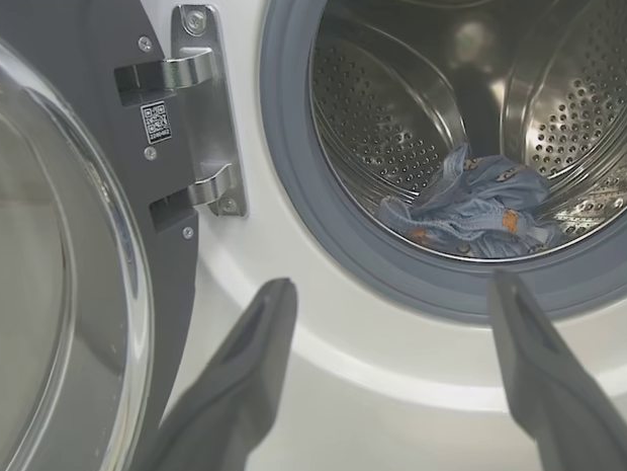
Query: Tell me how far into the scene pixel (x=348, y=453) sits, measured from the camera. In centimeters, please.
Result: 46.4 cm
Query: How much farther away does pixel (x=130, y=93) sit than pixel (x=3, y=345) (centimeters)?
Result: 5.1 cm
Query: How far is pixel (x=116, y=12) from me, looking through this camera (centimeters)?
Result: 26.2 cm
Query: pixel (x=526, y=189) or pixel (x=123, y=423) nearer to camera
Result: pixel (x=123, y=423)
